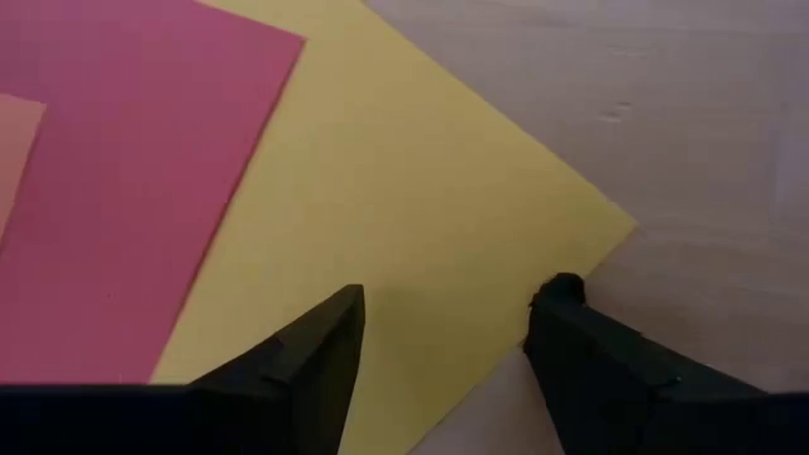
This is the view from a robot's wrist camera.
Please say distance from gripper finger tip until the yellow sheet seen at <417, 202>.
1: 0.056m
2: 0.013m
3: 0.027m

3

